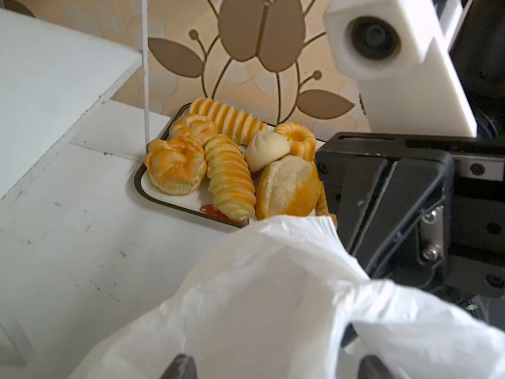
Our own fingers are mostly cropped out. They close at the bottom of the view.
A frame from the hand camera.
Tell me which way, left or right, the TCP should go for the tray at (187,203).
Answer:
left
if the hand moves 600 millimetres straight ahead, does it still fall short of the tray at (187,203)
Answer:
No.
